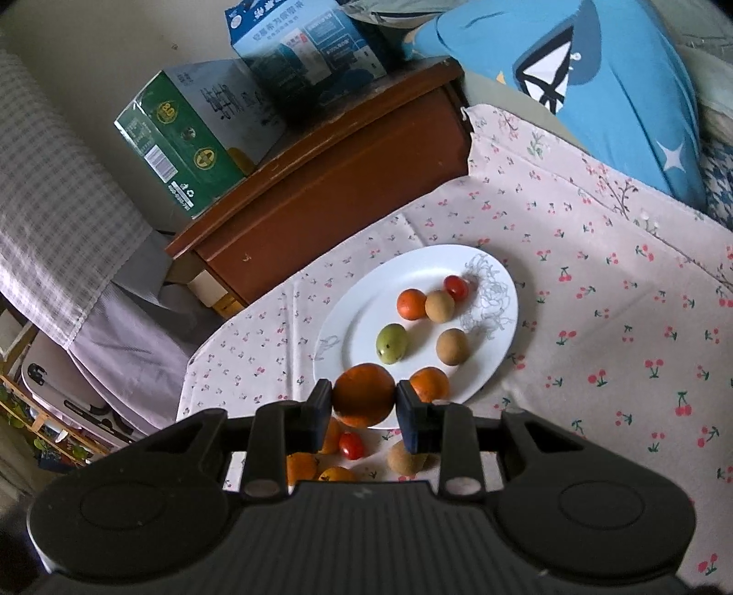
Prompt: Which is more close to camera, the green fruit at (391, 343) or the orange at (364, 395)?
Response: The orange.

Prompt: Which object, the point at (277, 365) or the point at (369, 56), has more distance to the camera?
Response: The point at (369, 56).

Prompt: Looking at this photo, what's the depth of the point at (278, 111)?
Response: 23.1 inches.

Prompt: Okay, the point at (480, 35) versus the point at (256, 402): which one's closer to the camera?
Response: The point at (480, 35).

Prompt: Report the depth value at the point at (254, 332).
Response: 18.9 inches.

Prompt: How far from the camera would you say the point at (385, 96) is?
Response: 14.1 inches.

